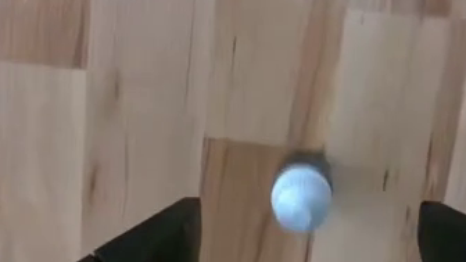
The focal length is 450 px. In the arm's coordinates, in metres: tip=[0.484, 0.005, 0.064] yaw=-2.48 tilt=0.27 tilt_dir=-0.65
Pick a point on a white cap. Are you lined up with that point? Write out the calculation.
White cap: pixel (300, 190)
Where the gripper would land: (319, 212)
Offset right in the picture ≈ -0.005 m
Offset up in the picture ≈ 0.005 m
Picture right, in the arm's axes = (cos(yaw), sin(yaw)) = (cos(-2.48), sin(-2.48)) = (-0.789, -0.614)
Picture up, in the arm's axes = (-sin(yaw), cos(yaw)) = (0.614, -0.789)
Move = offset right × picture right + offset up × picture up = -0.005 × (-0.789, -0.614) + 0.005 × (0.614, -0.789) = (0.007, -0.001) m
New position = tip + move = (0.484, 0.005) + (0.007, -0.001) = (0.491, 0.004) m
Distance to move = √(0.007² + (-0.001)²) = 0.007 m
Lined up (within 0.02 m)? 0.007 < 0.02, so yes
